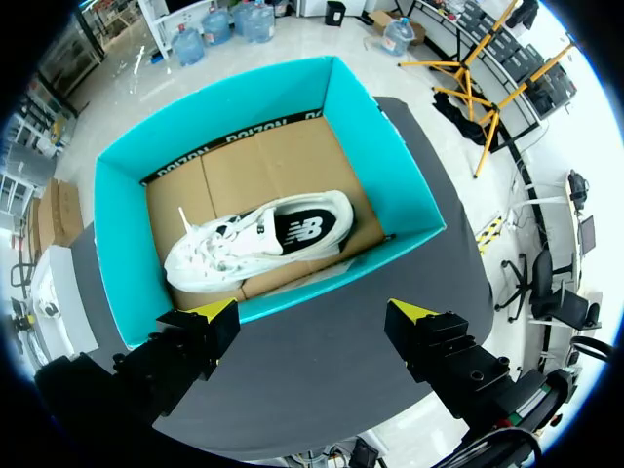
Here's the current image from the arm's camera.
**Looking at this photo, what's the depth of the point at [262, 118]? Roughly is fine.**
32 centimeters

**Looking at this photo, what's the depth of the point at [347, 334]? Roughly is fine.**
32 centimeters

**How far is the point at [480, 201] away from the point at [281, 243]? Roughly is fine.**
179 centimeters

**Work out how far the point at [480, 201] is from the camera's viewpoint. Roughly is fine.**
131 centimeters

